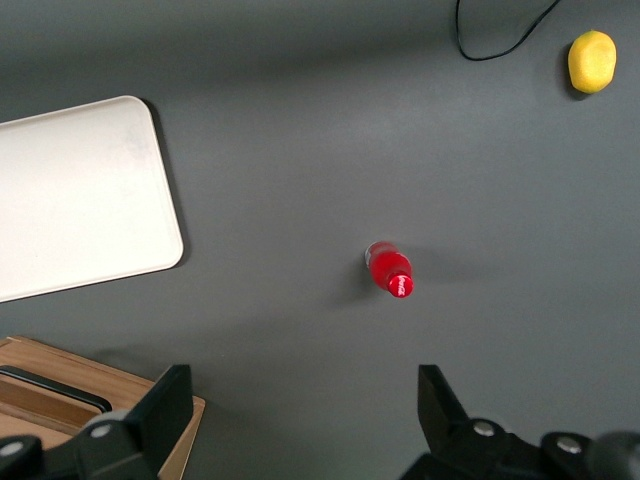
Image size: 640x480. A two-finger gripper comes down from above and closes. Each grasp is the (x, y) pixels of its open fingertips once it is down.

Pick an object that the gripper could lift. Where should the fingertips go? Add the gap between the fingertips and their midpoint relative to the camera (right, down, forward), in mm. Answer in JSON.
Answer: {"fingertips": [[363, 276], [430, 273]], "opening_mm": 78, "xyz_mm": [84, 40, 450]}

